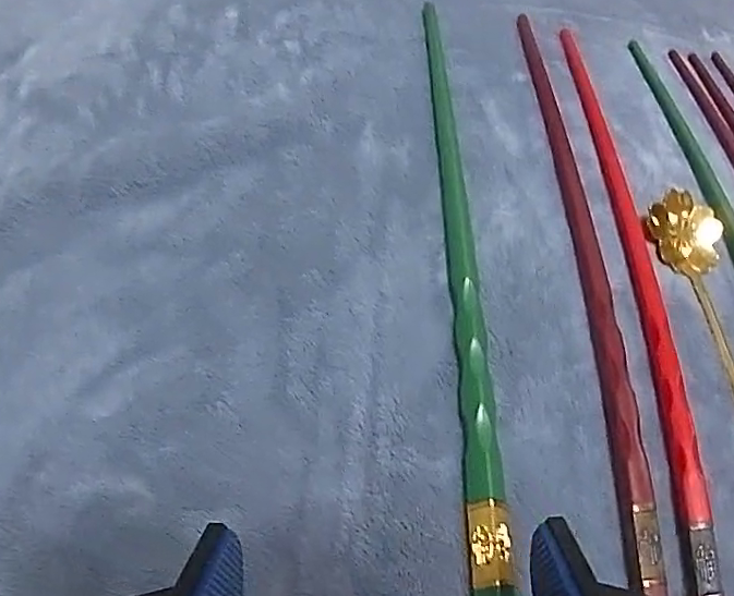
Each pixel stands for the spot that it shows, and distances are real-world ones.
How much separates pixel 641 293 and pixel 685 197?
0.040 metres

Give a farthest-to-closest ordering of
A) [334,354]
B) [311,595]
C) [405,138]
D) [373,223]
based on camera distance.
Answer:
1. [405,138]
2. [373,223]
3. [334,354]
4. [311,595]

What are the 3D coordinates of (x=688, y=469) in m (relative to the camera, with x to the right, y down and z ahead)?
(0.080, 0.041, 0.149)

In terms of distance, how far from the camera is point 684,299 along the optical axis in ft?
0.602

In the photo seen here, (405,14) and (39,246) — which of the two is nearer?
(39,246)

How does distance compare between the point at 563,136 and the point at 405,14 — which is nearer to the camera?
the point at 563,136

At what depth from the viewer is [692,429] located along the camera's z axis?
0.154 meters

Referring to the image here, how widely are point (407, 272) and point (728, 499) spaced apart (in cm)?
10.5

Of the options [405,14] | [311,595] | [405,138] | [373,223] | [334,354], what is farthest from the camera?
[405,14]

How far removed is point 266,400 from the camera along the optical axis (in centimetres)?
15.7

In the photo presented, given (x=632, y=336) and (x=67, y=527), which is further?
(x=632, y=336)

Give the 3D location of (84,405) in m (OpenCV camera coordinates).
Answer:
(-0.069, 0.025, 0.153)

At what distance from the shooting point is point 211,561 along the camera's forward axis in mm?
101

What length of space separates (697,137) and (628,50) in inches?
2.15

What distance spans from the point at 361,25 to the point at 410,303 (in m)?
0.132

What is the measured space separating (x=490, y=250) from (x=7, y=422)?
5.43 inches

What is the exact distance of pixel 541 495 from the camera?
0.148 meters

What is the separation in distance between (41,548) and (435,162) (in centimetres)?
15.6

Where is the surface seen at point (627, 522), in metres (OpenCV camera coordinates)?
(0.061, 0.052, 0.142)

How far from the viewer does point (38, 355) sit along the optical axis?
160 millimetres

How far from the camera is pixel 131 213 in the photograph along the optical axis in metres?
0.188

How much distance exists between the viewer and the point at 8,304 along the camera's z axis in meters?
0.168

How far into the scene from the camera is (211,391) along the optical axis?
0.157 meters
